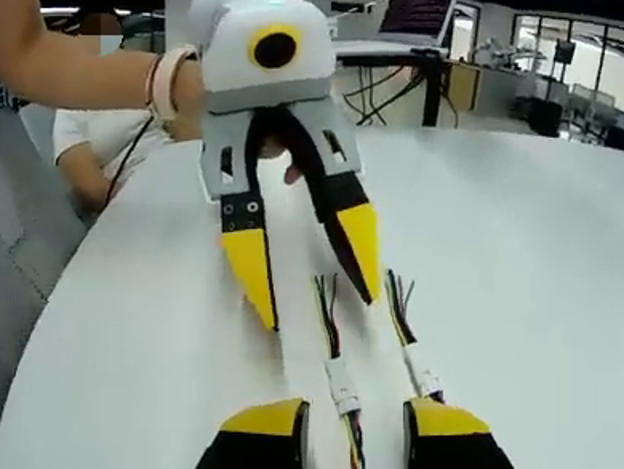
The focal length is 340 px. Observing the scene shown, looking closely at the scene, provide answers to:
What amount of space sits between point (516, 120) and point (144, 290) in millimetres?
5264

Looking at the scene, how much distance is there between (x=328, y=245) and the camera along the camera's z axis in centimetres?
26.8

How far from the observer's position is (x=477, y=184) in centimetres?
37.0

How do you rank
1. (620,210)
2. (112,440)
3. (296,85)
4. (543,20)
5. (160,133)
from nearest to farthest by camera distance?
(112,440) < (296,85) < (620,210) < (160,133) < (543,20)

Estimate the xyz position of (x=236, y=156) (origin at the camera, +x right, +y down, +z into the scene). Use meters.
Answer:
(-0.043, -0.044, 0.184)

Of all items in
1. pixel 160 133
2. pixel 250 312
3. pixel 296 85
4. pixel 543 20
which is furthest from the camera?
pixel 543 20

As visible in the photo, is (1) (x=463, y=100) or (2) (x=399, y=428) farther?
(1) (x=463, y=100)

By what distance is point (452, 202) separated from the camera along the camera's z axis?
330 mm

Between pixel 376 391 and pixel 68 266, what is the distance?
0.928 feet

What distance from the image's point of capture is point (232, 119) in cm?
19.3

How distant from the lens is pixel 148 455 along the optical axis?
12.5 centimetres

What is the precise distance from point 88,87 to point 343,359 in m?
0.306

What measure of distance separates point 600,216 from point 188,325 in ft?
1.512

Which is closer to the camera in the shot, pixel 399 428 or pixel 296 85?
pixel 399 428

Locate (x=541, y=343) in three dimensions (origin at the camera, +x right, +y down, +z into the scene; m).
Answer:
(0.144, 0.068, 0.170)

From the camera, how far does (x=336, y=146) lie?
194 millimetres

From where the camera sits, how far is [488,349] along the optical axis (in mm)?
173

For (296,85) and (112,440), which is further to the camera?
(296,85)

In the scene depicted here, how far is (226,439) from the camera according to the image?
0.083m

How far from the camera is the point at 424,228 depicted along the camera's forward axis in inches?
11.31

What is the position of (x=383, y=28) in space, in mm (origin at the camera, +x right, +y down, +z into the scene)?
(157, -505, 701)

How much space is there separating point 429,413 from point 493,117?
509.5cm

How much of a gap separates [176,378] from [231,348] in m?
0.037
